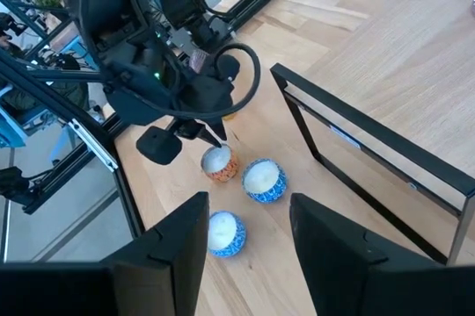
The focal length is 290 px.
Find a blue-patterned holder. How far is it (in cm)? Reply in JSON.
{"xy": [268, 197], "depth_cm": 39.7}
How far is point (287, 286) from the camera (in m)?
0.348
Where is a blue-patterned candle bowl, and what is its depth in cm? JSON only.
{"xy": [228, 231], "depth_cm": 39.0}
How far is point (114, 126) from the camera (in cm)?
72.8
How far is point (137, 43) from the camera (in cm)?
31.2
